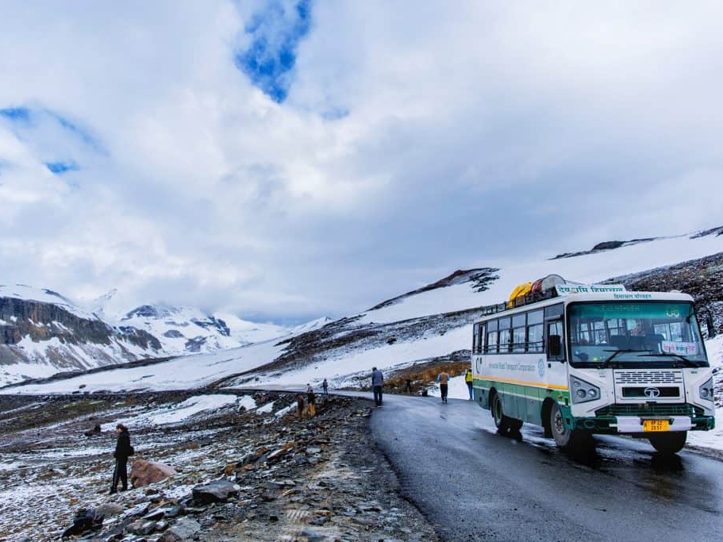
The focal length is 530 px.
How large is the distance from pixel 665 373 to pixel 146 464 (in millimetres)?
15090

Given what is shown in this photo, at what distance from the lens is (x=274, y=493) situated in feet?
29.1

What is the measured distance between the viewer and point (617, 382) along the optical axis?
1084cm

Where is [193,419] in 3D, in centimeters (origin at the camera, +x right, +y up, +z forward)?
(-1418, -1252, 4425)

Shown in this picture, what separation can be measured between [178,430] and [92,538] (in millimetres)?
28531

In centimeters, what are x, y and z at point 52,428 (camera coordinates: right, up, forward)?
(-2873, -1472, 4851)

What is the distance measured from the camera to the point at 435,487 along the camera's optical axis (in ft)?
30.2

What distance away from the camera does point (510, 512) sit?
7.67 meters

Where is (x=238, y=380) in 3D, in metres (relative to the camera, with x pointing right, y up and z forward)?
(-18.24, -16.25, 77.99)

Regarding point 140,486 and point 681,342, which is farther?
point 140,486

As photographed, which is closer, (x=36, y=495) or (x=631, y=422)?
(x=631, y=422)

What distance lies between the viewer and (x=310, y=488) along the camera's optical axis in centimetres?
912

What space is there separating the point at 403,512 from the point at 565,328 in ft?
19.7

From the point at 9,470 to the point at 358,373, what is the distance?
37.3 meters

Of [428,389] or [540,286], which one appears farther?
[428,389]

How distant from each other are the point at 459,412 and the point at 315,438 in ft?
30.4

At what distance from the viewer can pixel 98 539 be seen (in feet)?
25.8

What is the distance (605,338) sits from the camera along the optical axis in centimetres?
1138

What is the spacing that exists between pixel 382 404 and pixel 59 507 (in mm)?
17173

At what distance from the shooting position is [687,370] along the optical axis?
10.9 meters

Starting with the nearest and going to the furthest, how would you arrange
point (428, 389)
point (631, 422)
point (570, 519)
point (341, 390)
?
point (570, 519), point (631, 422), point (428, 389), point (341, 390)

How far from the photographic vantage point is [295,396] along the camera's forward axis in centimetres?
4289

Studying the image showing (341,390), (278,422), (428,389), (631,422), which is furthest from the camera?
(341,390)
